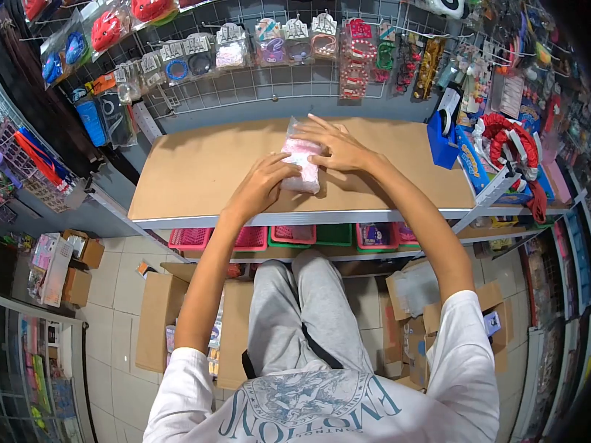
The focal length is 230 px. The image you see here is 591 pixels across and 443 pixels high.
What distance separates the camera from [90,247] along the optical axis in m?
1.014

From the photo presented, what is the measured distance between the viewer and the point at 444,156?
1.508 ft

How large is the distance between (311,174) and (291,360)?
439mm

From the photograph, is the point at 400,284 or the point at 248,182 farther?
the point at 400,284

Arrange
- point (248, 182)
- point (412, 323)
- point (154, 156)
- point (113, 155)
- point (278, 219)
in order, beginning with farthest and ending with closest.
point (412, 323), point (113, 155), point (154, 156), point (278, 219), point (248, 182)

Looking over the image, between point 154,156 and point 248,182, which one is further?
point 154,156

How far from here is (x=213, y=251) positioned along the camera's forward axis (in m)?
0.356

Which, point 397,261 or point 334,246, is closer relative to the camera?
point 334,246

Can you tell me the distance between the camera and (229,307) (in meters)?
0.795

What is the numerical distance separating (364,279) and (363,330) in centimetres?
26.6

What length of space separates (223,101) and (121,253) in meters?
1.241

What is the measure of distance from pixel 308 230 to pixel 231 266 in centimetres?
42.2

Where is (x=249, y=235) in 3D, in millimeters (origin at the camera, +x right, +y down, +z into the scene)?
(-152, 48, 743)

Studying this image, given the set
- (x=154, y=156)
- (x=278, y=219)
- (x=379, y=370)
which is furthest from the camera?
(x=379, y=370)

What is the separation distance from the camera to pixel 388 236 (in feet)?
2.178

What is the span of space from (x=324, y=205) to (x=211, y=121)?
1.415ft

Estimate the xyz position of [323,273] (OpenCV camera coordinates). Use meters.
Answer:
(0.076, 0.137, 0.590)

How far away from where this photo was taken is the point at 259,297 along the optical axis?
619 millimetres

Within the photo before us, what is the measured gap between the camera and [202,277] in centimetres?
33.3

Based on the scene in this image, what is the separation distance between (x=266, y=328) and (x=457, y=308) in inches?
17.60

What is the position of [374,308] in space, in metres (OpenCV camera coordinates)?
(0.412, 0.441, 1.056)

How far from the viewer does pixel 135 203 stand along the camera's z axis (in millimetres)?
471

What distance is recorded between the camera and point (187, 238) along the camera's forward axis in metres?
0.694
